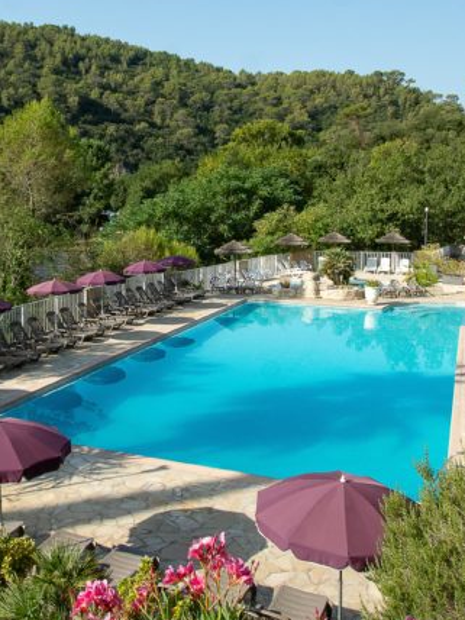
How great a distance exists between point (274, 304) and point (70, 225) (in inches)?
590

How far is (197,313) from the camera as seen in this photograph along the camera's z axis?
21135 mm

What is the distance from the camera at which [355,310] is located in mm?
23013

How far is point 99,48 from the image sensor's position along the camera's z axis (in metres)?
64.2

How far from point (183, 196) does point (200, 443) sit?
760 inches

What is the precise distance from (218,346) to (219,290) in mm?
6411

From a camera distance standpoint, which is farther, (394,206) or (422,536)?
(394,206)

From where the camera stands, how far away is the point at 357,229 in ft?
108

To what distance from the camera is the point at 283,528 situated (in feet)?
16.5

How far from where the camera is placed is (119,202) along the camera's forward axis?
1833 inches

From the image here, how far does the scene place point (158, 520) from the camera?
25.8 ft

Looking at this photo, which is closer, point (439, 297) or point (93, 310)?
point (93, 310)

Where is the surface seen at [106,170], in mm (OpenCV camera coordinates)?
(-9349, -10382, 48738)

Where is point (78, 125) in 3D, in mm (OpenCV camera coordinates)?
(-12750, -15353, 54012)

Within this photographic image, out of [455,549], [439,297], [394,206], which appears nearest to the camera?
[455,549]

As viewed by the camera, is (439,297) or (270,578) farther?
(439,297)

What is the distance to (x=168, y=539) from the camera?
24.2 feet

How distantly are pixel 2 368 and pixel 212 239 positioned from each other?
60.0 feet

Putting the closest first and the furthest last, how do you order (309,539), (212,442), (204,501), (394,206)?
(309,539), (204,501), (212,442), (394,206)

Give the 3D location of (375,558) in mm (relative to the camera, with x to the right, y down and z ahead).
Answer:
(937, 1630, 4819)

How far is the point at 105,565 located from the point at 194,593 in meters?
3.76

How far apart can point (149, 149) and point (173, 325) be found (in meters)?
39.2

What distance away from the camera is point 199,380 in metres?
15.9
